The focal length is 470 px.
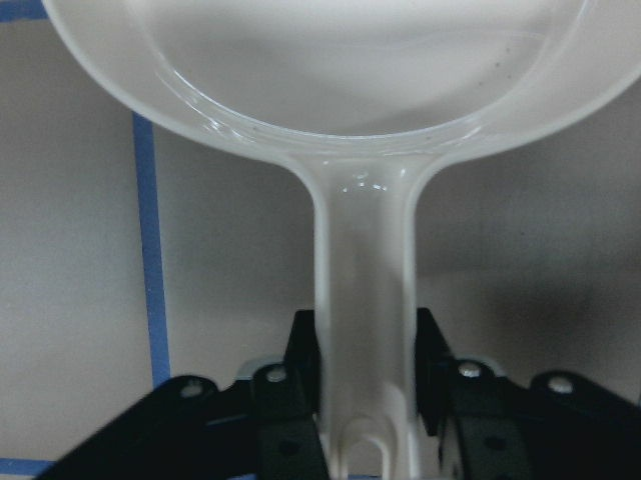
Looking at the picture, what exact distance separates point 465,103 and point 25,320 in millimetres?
242

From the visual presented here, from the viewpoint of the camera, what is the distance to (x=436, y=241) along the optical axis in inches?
8.76

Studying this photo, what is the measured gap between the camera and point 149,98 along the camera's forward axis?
150mm

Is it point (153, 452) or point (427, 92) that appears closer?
point (153, 452)

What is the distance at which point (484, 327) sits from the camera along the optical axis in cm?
22.5

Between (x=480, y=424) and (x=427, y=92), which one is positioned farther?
(x=427, y=92)

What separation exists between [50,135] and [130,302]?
94 mm

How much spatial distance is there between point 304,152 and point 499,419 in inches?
3.64

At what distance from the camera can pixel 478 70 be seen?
0.179m

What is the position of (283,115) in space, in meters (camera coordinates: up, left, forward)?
(0.048, 0.017, 0.182)

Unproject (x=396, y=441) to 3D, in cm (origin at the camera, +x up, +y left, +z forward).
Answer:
(-5.8, -1.9, 13.4)

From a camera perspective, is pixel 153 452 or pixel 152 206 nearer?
pixel 153 452

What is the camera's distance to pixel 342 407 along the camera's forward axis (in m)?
0.139

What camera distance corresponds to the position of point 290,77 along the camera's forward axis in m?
0.182

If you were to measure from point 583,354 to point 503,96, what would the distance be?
0.427ft

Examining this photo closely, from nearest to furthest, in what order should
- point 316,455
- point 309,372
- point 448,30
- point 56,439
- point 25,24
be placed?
point 316,455 → point 309,372 → point 448,30 → point 25,24 → point 56,439

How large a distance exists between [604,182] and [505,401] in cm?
16.0

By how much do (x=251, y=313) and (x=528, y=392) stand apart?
0.503 feet

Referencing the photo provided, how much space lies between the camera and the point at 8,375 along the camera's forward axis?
0.250m

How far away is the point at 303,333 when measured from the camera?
5.34 inches

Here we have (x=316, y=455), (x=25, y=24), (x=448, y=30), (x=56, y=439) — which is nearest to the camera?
(x=316, y=455)

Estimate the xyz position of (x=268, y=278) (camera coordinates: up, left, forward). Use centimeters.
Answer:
(-2.0, 2.9, 23.2)

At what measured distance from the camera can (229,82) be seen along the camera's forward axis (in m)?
0.180
